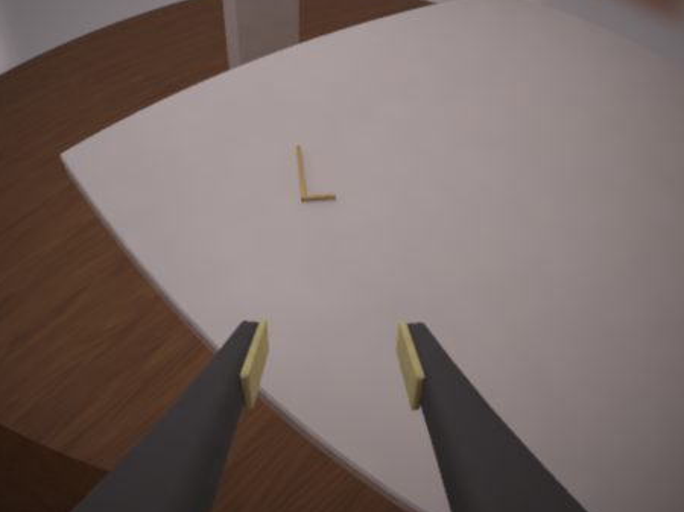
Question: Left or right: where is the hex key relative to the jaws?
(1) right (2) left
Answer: (2) left

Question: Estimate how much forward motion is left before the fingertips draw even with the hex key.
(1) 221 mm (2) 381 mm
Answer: (1) 221 mm

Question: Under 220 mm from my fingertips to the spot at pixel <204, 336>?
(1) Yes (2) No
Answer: (1) Yes

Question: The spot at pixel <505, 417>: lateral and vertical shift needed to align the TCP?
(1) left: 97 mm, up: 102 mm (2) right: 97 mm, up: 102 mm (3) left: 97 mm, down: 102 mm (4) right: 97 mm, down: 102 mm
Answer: (4) right: 97 mm, down: 102 mm

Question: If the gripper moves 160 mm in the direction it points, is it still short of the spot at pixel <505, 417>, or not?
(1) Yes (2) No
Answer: (2) No

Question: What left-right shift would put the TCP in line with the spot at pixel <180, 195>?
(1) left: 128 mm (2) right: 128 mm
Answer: (1) left: 128 mm

